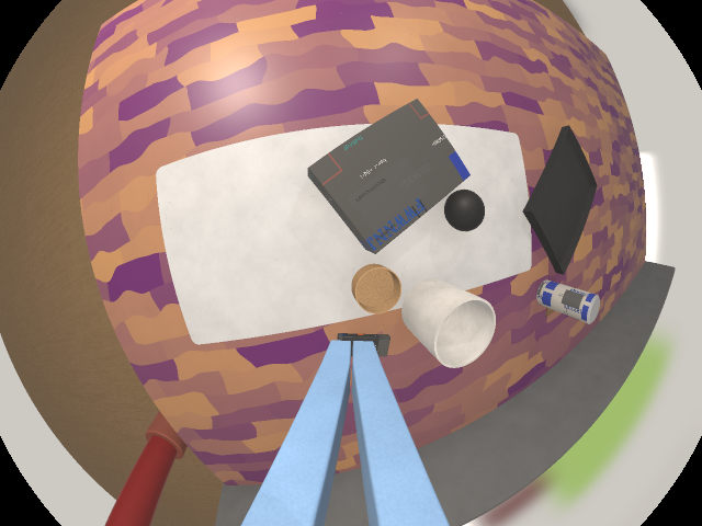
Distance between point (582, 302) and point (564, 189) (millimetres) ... 252
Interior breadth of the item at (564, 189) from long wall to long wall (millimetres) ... 177
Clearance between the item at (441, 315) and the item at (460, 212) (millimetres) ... 73
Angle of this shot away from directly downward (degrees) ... 14
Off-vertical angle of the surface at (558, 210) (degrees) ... 90
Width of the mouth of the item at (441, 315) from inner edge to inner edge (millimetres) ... 82
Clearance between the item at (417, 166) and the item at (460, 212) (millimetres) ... 9
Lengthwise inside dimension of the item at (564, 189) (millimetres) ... 281
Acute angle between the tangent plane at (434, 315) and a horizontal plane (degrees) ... 90
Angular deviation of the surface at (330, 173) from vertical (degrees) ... 90
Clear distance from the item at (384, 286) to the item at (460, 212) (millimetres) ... 99
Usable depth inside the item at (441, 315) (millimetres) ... 96
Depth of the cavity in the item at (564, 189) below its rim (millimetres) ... 20
